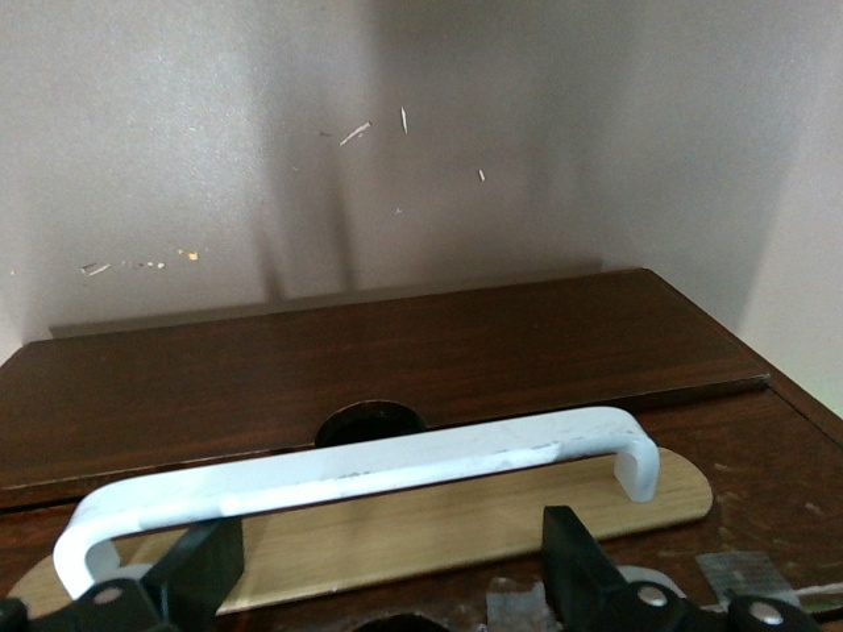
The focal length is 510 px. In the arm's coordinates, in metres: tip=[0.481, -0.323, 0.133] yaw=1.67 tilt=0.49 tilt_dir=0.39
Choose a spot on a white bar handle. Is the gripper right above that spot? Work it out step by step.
White bar handle: at (285, 481)
Where the gripper would land: (367, 304)
Offset right in the image ≈ -0.026 m
Offset up in the image ≈ 0.038 m (as if seen from straight overhead; perspective puts the point's pixel below the landing spot)
Image right, in the arm's axes = (cos(yaw), sin(yaw)) = (cos(1.67), sin(1.67)) = (-0.099, 0.995)
Image up, in the arm's axes = (-sin(yaw), cos(yaw)) = (-0.995, -0.099)
Move = offset right × image right + offset up × image up = -0.026 × (-0.099, 0.995) + 0.038 × (-0.995, -0.099) = (-0.035, -0.030) m
Goal = tip + move = (0.481, -0.323) + (-0.035, -0.030) = (0.446, -0.353) m
Length of the move = √((-0.035)² + (-0.030)²) = 0.046 m
Lined up (within 0.02 m)? 0.046 ≥ 0.02, so no
